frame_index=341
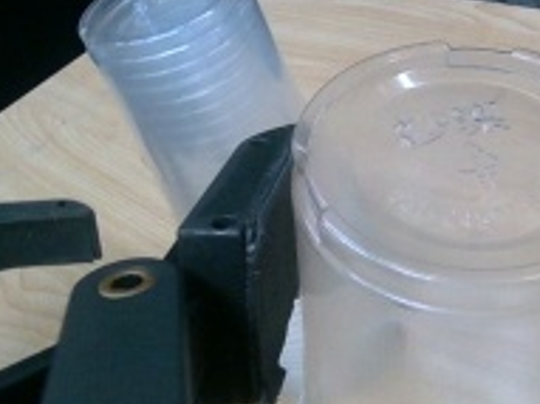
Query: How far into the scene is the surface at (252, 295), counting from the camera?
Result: Roughly 7.8 cm.
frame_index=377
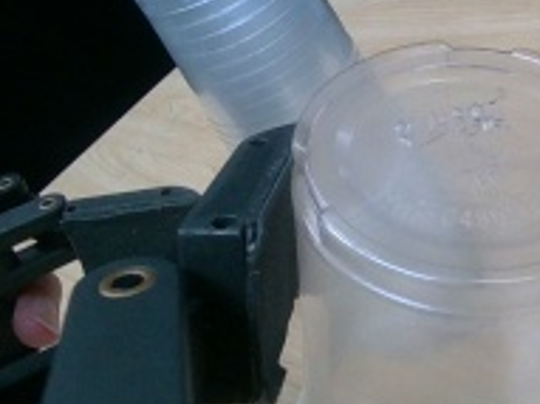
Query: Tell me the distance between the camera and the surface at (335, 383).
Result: Its depth is about 9.5 cm.
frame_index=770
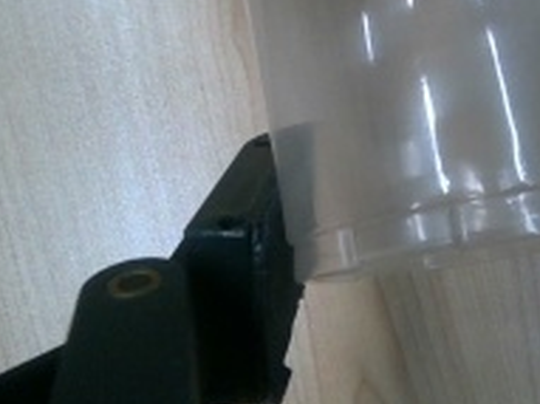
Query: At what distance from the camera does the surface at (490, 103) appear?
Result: 7.1 cm.
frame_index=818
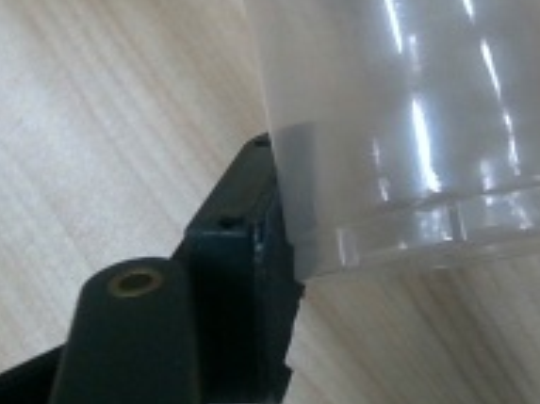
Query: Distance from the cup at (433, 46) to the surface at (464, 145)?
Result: Approximately 1.3 cm.
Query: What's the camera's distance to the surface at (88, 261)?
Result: 15.3 cm, roughly.
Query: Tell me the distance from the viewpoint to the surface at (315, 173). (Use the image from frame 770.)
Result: I'd estimate 7.9 cm.
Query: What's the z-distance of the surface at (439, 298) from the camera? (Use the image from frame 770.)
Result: Approximately 16.7 cm.
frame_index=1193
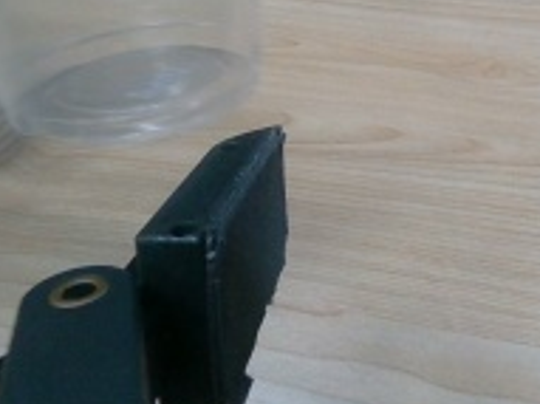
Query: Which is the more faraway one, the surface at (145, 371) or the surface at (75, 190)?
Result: It would be the surface at (75, 190).
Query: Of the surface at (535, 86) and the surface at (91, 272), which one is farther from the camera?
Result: The surface at (535, 86) sits farther back.
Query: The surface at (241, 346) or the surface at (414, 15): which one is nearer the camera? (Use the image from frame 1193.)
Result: Closer: the surface at (241, 346)
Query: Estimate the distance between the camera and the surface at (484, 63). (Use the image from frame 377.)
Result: Somewhere near 9.5 cm.
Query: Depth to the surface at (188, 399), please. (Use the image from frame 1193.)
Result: Somewhere near 8.0 cm.
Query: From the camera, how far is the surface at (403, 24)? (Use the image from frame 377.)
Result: 47.5 cm.
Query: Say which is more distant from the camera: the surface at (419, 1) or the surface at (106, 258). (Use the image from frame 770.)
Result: That would be the surface at (106, 258).
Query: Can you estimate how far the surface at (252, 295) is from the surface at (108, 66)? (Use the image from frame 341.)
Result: Best guess: 12.3 cm.
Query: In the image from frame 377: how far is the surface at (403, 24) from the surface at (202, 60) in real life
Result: Looks like 32.8 cm.
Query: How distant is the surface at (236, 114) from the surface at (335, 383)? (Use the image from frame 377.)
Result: I get 12.0 cm.
